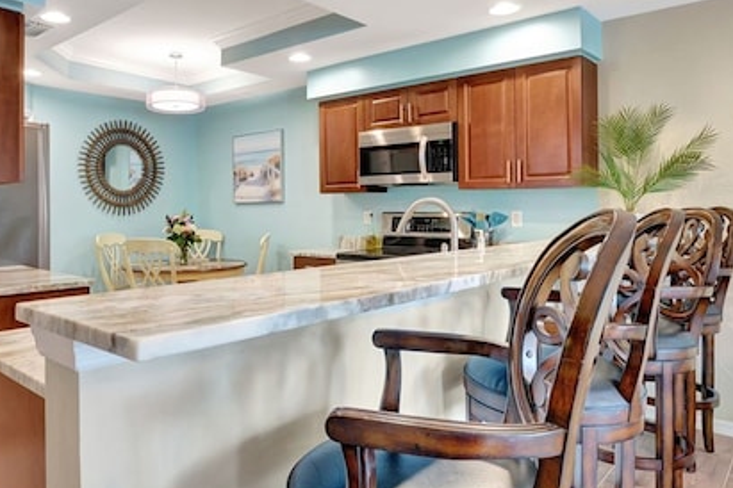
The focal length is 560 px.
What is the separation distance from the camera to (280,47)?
3904 mm

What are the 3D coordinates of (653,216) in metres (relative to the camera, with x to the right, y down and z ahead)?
(0.76, -0.08, 1.63)

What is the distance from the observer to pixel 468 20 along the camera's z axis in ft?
11.3

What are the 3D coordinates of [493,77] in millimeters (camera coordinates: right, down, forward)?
(810, -1104, 3747)

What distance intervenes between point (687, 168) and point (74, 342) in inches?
132

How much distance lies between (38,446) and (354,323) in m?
0.77

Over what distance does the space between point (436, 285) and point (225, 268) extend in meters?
3.65

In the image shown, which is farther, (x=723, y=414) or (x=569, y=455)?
(x=723, y=414)

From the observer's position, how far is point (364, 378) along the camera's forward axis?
4.94 feet

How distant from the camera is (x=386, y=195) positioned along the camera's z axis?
186 inches

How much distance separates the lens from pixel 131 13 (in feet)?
11.7

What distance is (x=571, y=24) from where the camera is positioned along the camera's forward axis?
11.0 ft

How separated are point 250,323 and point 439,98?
3.38 metres

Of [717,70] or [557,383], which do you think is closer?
[557,383]

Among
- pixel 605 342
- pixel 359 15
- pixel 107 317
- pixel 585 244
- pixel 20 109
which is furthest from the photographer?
pixel 359 15

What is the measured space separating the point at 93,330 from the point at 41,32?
3235mm

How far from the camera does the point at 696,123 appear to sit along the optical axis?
3.38 meters

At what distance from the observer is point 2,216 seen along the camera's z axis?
13.0 feet

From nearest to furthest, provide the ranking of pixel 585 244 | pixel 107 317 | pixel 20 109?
1. pixel 107 317
2. pixel 585 244
3. pixel 20 109

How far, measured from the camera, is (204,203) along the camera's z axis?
19.8 ft

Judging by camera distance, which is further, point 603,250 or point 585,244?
point 585,244

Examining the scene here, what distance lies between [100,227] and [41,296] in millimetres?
2992

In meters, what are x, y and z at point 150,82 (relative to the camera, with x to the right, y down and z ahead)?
(-2.07, -1.55, 5.00)
